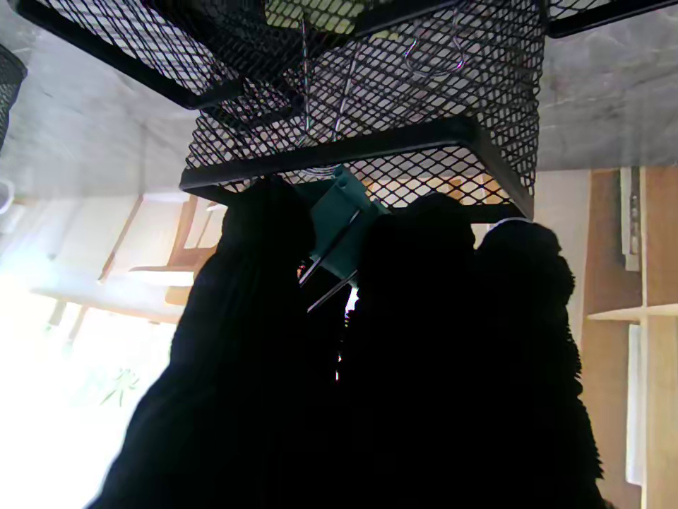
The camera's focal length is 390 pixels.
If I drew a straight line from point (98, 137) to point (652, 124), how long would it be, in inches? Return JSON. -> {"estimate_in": 17.7}
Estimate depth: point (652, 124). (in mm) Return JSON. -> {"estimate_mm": 207}
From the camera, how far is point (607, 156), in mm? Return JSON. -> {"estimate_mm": 249}
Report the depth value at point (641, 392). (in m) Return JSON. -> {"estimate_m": 0.207}
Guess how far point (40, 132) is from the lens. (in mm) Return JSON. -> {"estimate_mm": 399}
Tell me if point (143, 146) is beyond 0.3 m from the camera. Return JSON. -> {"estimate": true}
